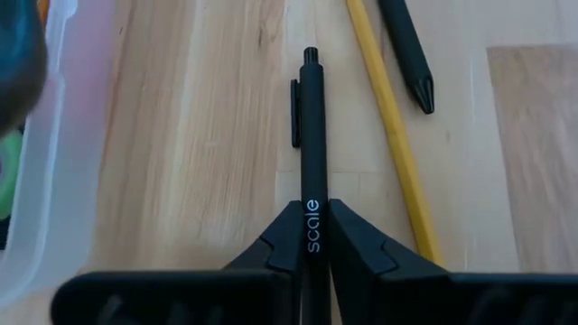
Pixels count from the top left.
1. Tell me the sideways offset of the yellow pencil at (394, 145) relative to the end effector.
2.7 cm to the right
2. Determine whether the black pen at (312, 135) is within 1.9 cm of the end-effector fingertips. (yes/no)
no
